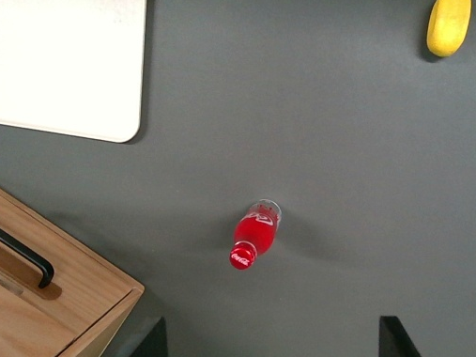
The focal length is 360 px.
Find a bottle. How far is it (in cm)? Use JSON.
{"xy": [256, 227], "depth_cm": 46.2}
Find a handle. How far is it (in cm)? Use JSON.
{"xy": [0, 234], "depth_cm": 47.7}
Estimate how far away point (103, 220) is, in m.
0.607
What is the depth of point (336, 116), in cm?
55.1
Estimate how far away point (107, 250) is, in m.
0.619
